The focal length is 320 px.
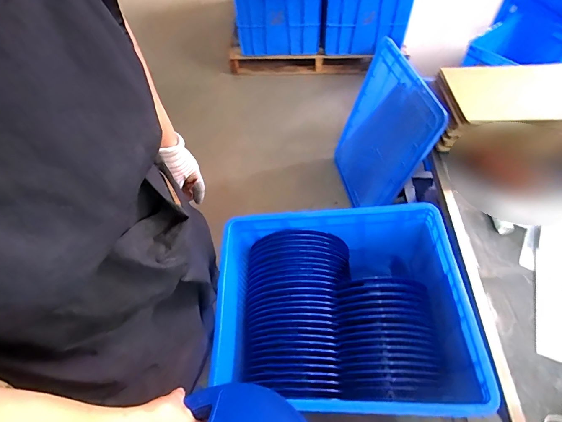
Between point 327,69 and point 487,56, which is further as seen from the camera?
point 327,69

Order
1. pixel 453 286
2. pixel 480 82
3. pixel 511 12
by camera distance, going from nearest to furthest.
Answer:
pixel 453 286
pixel 480 82
pixel 511 12

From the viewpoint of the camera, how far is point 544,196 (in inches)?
36.40

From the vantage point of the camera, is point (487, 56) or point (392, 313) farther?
point (487, 56)

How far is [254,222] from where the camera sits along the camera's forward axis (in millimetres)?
958

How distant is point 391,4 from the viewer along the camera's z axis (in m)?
1.715

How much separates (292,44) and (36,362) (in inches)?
74.76

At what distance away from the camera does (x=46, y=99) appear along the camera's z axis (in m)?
0.200

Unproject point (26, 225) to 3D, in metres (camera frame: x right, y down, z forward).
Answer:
(-0.160, 0.009, 0.211)

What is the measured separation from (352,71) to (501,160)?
4.069 feet

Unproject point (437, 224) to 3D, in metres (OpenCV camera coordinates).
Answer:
(0.406, 0.036, 0.817)

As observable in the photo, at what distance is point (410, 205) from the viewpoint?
2.745 feet

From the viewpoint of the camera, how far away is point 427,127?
0.970 metres

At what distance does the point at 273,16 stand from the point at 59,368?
1870mm

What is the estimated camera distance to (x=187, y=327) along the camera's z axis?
0.670 metres

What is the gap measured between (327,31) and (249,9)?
1.470 feet

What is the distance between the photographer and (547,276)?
722mm

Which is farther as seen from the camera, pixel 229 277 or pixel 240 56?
pixel 240 56

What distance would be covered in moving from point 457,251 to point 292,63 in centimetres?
169.4

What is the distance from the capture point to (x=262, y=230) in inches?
38.79

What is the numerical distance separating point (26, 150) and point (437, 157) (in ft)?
3.381

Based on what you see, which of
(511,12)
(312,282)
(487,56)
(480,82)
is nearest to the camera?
(312,282)

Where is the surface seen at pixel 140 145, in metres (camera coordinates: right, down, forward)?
(-0.124, -0.057, 0.294)
